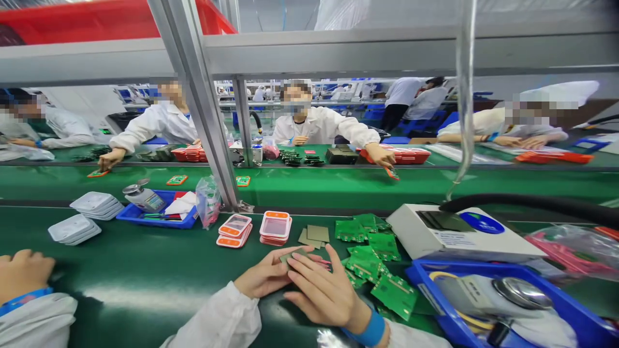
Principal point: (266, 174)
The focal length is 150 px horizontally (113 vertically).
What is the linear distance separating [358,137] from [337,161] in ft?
0.551

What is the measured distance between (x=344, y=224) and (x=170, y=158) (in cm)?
93.6

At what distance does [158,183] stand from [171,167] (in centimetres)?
19.5

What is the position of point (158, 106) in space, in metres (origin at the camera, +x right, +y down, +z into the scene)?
(-0.676, -0.561, 0.965)

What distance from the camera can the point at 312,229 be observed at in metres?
0.418

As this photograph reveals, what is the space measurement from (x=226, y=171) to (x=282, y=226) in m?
0.212

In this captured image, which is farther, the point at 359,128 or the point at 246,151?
the point at 359,128

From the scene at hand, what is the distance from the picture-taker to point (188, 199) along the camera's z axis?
45.7 centimetres

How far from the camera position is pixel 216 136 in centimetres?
29.2

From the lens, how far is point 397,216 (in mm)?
398

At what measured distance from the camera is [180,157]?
2.798 feet

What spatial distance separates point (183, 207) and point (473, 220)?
0.698 m

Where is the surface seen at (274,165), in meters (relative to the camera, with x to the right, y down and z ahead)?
(0.043, -0.063, 0.786)

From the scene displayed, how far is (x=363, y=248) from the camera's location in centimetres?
36.6

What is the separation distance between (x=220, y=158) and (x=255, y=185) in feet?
2.086

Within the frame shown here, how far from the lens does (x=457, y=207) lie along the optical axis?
359mm

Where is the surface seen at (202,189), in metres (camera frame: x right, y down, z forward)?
(-0.149, 0.045, 0.358)

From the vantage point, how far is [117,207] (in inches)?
19.07

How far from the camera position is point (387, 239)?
0.379 meters
